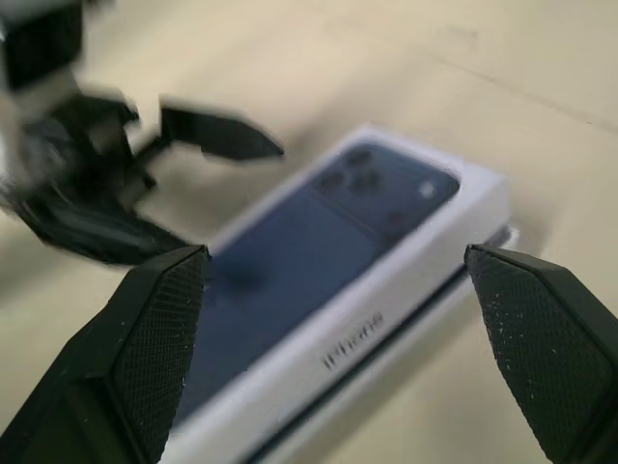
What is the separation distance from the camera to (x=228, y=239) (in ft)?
0.617

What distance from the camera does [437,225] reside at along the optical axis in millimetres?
150

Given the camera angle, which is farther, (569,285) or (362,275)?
(362,275)

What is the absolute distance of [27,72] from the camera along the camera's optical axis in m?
0.165

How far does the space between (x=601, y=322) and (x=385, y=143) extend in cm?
14.3

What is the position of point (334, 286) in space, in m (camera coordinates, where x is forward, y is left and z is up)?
(0.148, -0.012, -0.021)

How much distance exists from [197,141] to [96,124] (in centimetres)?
5.1

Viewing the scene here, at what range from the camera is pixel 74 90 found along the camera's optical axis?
19.0cm

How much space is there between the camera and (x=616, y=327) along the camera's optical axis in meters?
0.060

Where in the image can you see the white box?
[463, 280]

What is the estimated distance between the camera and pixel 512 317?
82mm

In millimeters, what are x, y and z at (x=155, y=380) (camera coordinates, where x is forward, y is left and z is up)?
(68, 27, -27)

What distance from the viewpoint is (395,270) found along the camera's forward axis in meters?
0.145

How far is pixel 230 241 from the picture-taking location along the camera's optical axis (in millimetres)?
186

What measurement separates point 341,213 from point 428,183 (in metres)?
0.040

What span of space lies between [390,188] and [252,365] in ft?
0.312

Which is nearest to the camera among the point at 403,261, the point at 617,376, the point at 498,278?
the point at 617,376

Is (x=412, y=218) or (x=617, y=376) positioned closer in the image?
(x=617, y=376)
